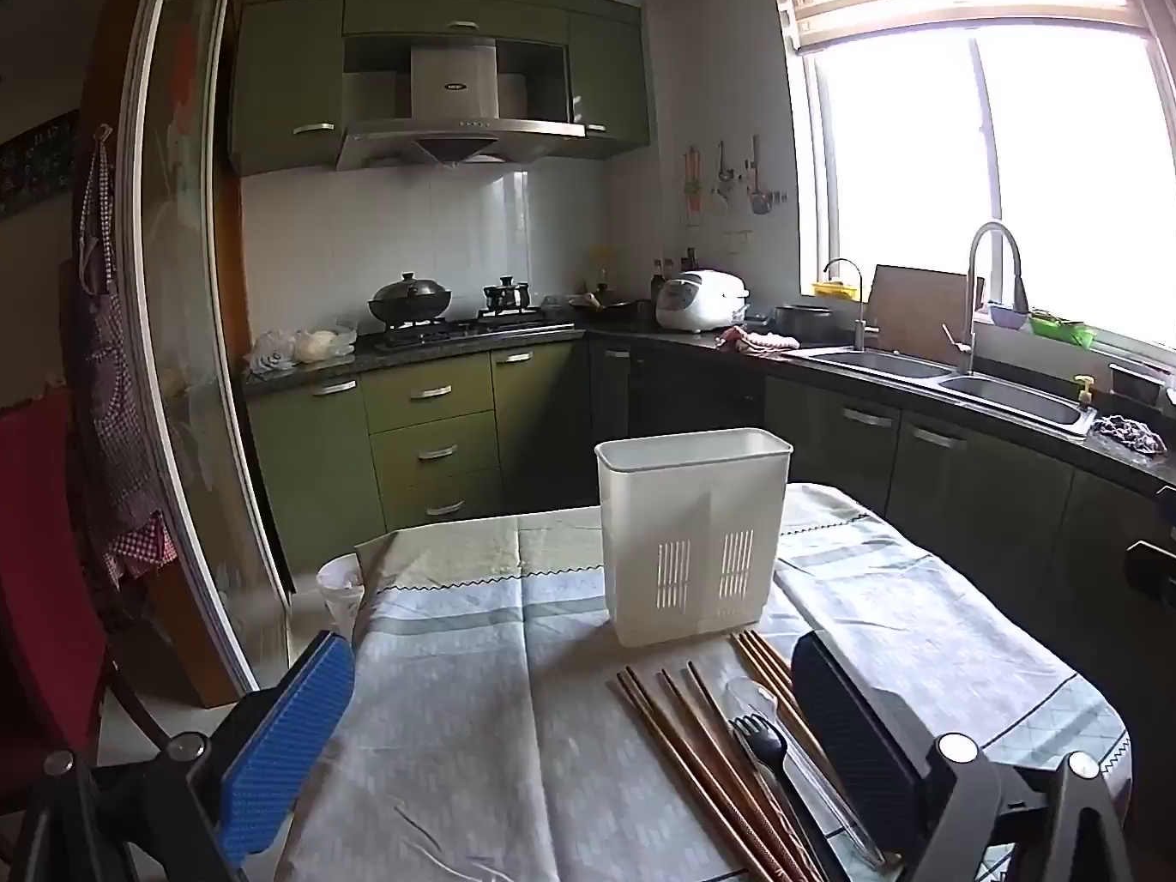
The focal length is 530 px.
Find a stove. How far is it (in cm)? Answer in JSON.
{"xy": [456, 330], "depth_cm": 197.2}
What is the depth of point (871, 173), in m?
1.370
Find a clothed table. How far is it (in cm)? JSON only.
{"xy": [448, 701], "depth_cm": 37.0}
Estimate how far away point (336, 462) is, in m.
1.705
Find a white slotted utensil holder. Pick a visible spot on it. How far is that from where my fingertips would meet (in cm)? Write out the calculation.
Where the fingertips would meet: at (570, 628), depth ≈ 13.1 cm
White slotted utensil holder: at (692, 534), depth ≈ 38.2 cm
Ahead = object depth − fingertip depth = 38.2 − 13.1 = 25.1 cm
Right of the fingertips ≈ 9.0 cm
Down from the fingertips ≈ -0.3 cm
Straight-line distance = √(ahead² + right² + down²) = √(25.1² + 9.0² + (-0.3)²) = 26.7 cm
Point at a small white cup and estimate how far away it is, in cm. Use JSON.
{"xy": [340, 594], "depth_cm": 146.9}
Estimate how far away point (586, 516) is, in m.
0.655
